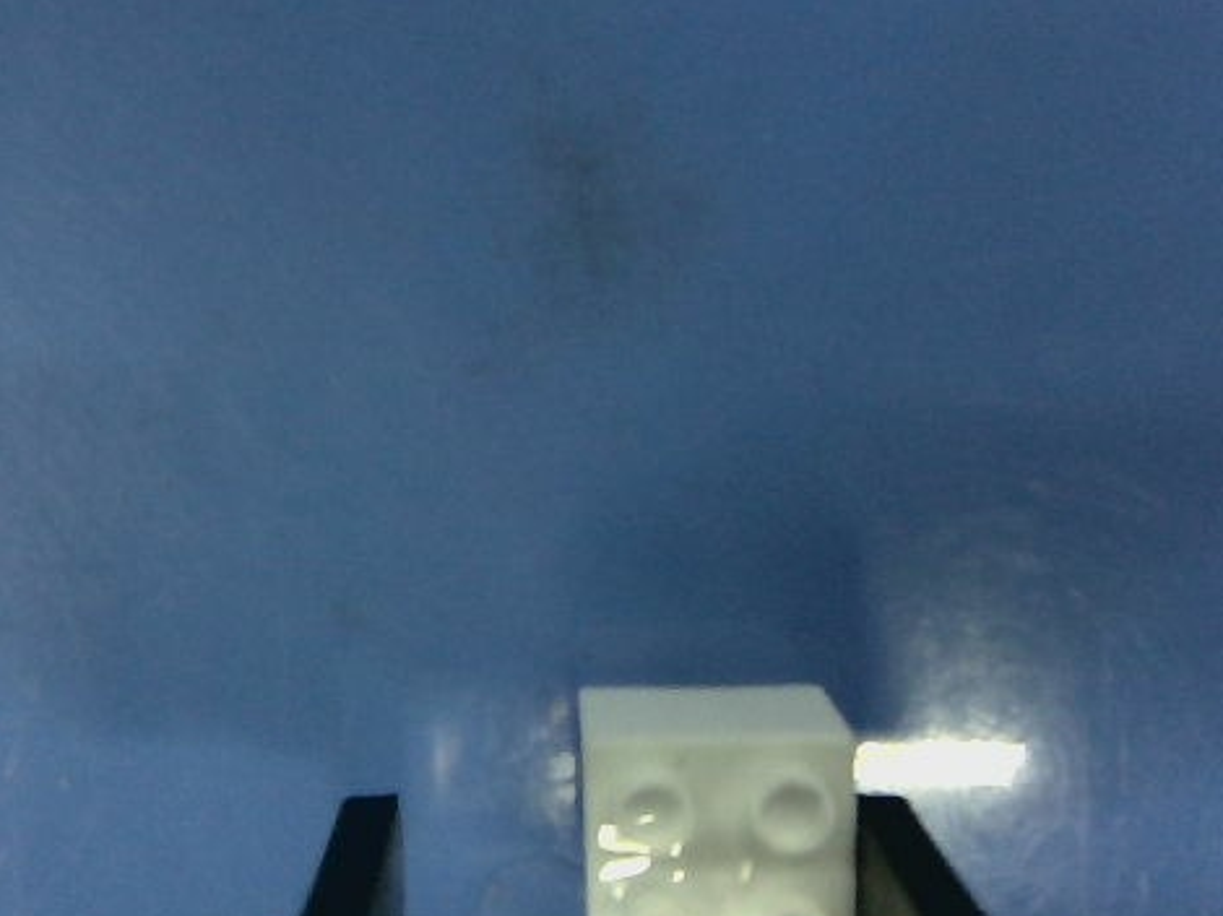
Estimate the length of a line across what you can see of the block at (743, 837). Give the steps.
Physical size ≈ 3.3 cm
Edges: (587, 839), (855, 836)
Size in pixels = √((855 − 587)² + (839 − 836)²) = 268 px
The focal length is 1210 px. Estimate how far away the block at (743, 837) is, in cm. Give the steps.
Depth = focal length × physical size ÷ size in pixels = 1210 × 3.3 ÷ 268 = 14.9 cm
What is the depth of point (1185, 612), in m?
0.165
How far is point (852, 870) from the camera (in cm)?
14.8
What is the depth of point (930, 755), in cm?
16.8
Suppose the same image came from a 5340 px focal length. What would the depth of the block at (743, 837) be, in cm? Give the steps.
Depth = focal length × physical size ÷ size in pixels = 5340 × 3.3 ÷ 268 = 65.8 cm
